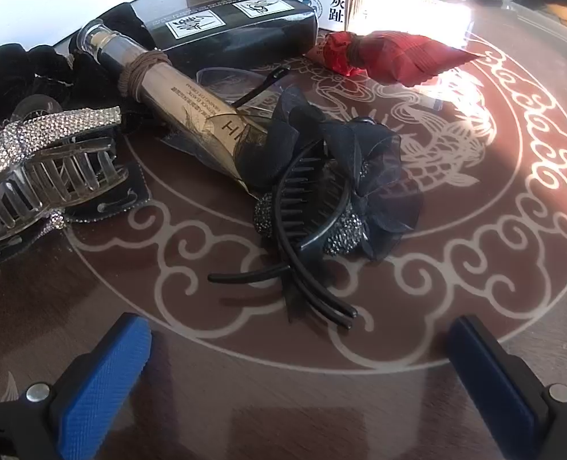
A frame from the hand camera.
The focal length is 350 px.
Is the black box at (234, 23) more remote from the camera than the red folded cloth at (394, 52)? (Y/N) Y
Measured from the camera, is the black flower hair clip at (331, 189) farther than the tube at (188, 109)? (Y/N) N
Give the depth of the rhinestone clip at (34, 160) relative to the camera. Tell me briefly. Roughly 10.4 cm from the viewpoint.
